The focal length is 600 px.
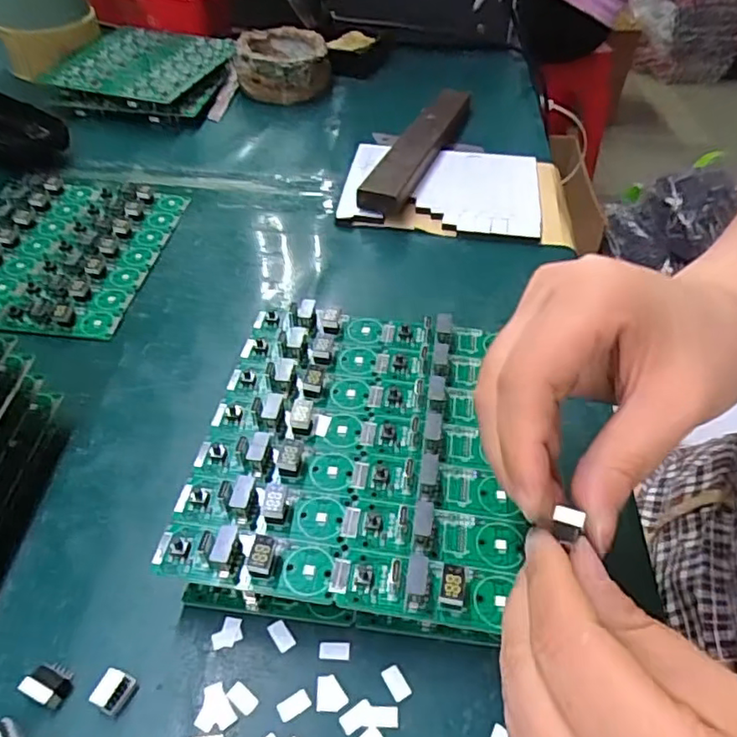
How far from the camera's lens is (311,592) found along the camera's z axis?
212 mm

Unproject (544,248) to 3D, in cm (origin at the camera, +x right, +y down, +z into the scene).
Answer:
(11.8, -8.1, 40.0)

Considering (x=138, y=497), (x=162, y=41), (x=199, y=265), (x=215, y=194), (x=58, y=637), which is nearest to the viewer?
(x=58, y=637)

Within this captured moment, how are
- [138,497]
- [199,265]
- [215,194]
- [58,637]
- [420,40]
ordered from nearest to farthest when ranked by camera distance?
[58,637] < [138,497] < [199,265] < [215,194] < [420,40]

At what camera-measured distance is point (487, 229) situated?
0.411 metres

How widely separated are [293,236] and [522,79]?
14.16 inches

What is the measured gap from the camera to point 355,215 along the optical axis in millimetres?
416

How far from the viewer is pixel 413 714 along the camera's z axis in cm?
21.1

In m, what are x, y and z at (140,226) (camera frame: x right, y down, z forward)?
(-0.156, -0.097, 0.407)

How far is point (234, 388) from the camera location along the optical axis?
27.7 centimetres

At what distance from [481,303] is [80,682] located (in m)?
0.274

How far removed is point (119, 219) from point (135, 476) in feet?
0.663

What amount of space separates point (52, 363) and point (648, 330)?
29.2 cm

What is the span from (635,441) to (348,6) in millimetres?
648

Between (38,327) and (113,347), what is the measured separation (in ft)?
0.156

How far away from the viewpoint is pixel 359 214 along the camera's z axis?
0.416 metres

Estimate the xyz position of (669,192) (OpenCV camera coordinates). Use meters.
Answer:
(0.564, -0.330, 1.115)

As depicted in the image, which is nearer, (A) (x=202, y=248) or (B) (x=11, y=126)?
(A) (x=202, y=248)

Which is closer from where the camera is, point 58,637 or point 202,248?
point 58,637

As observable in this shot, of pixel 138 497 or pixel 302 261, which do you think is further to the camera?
pixel 302 261

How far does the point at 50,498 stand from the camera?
0.266 m

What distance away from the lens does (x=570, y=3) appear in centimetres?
124.0

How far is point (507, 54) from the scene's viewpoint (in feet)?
2.068
